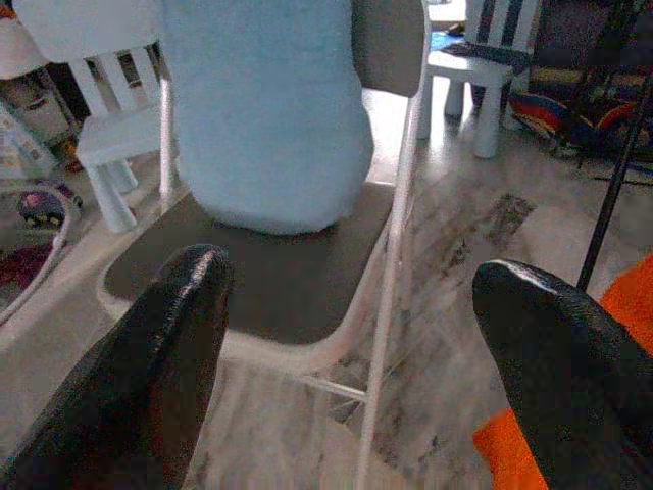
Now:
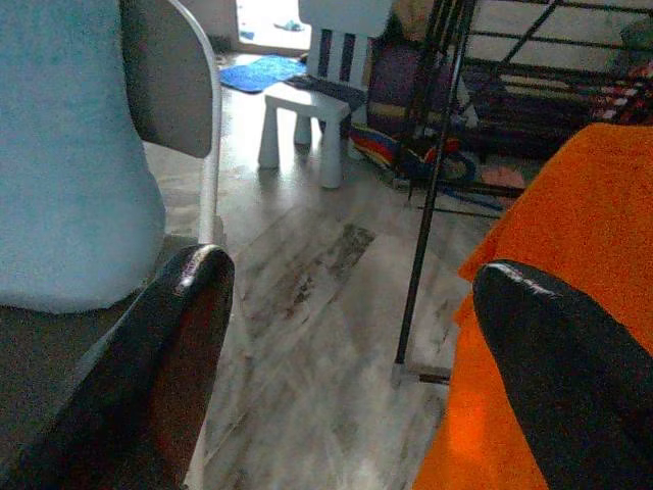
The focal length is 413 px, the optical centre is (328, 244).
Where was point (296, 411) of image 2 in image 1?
[453, 365]
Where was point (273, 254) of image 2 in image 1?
[427, 219]
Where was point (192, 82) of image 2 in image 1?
[408, 24]
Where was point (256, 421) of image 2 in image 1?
[414, 367]
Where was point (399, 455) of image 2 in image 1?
hidden
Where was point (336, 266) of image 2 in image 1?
[492, 234]
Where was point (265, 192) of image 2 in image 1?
[418, 160]
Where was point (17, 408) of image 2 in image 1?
[258, 300]
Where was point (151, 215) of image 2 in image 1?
[363, 149]
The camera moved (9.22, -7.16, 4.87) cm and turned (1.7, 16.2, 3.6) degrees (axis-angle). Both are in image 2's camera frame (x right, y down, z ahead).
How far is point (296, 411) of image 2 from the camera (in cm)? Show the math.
In image 1: (453, 365)
Lens distortion: small
With the camera's turn undone = (453, 365) rotated by (-1.7, -16.2, -3.6) degrees = (341, 368)
Disparity in x = 341 - 296 = 45 px
Pixels from centre = 341 - 328 = 13 px
Depth = (focal length · move right - pixels from centre · move ahead) / disparity = (413 · 9.22 - 13 · 4.87) / 45 = (3807.86 - 63.31) / 45 = 3744.55 / 45 = 83.2 cm
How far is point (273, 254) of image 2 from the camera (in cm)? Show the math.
In image 1: (427, 219)
Lens distortion: small
With the camera's turn undone = (427, 219) rotated by (-1.7, -16.2, -3.6) degrees = (307, 229)
Disparity in x = 307 - 273 = 34 px
Pixels from centre = 307 - 328 = -21 px
Depth = (focal length · move right - pixels from centre · move ahead) / disparity = (413 · 9.22 - (-21) · 4.87) / 34 = (3807.86 - (-102.27)) / 34 = 3910.13 / 34 = 115.0 cm
